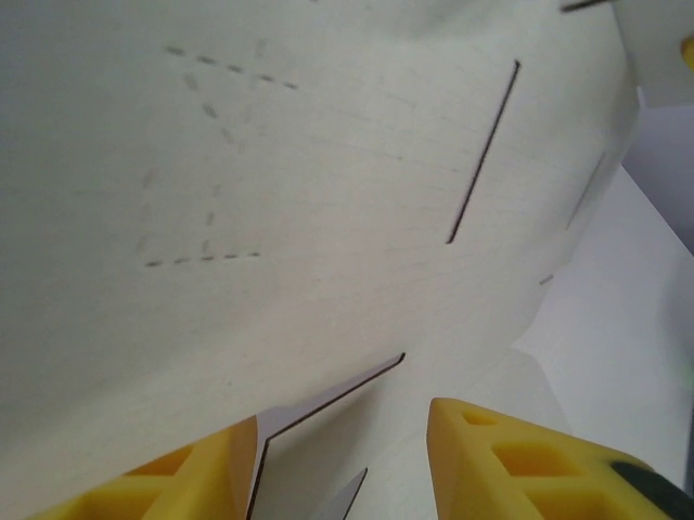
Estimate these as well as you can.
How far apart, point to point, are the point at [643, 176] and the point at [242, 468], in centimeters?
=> 68.9 centimeters.
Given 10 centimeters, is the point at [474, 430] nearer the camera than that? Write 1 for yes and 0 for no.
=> 1
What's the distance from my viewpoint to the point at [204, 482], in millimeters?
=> 61 millimeters.
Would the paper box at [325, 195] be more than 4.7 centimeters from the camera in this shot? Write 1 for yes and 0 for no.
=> 1
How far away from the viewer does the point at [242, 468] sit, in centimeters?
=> 7.9 centimeters.
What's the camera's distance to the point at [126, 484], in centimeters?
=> 5.9 centimeters.
